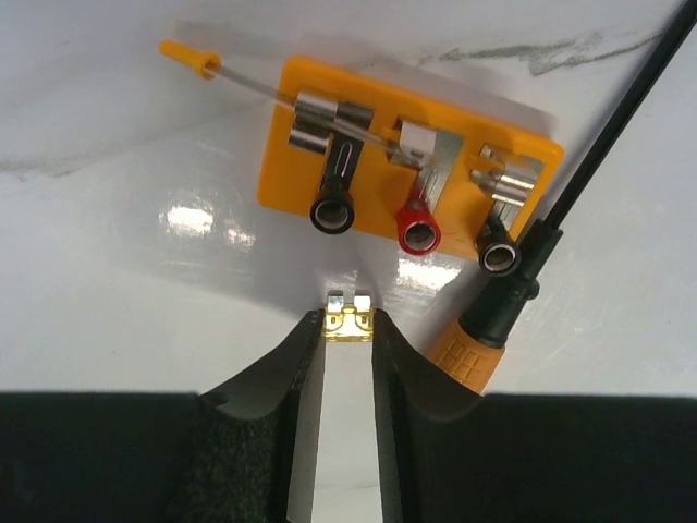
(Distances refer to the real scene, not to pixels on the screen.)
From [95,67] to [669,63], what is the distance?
5.78 inches

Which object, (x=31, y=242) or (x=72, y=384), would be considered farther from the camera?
(x=72, y=384)

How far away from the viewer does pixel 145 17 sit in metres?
0.100

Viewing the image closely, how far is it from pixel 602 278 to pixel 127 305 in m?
0.164

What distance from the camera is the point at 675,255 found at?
0.467ft

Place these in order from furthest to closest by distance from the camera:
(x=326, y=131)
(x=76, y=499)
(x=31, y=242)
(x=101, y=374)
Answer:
(x=101, y=374)
(x=31, y=242)
(x=326, y=131)
(x=76, y=499)

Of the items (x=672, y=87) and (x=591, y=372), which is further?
(x=591, y=372)

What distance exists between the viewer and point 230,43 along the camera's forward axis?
0.341 feet

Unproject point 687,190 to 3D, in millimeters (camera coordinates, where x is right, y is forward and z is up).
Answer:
(104, 130, 22)

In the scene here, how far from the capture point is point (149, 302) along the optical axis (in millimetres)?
145

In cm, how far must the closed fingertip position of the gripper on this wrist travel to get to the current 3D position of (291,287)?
1.7

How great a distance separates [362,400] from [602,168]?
121mm

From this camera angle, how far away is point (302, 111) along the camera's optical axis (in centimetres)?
9.0

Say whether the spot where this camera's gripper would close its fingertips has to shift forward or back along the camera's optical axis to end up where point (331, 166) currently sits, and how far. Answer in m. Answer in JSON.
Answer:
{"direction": "back", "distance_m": 0.039}

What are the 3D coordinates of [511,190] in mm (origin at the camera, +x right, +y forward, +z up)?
(39, 101, 17)

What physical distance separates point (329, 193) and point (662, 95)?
9.4 centimetres

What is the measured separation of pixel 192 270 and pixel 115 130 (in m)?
0.047

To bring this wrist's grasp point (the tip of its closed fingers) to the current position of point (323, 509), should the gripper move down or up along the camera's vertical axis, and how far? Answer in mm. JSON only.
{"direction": "down", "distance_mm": 110}

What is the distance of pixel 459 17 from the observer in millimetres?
103

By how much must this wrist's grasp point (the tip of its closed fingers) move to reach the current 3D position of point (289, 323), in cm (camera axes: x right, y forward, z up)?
(-1.5, 0.2, -0.3)

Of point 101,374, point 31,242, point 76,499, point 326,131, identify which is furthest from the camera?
point 101,374

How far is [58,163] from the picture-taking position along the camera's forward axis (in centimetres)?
11.9

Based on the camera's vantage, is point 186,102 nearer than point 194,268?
Yes

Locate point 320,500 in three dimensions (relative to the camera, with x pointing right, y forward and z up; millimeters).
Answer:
(-14, 216, -121)

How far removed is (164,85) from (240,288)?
0.213 ft

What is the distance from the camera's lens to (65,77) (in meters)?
0.107

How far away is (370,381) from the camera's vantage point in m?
0.170
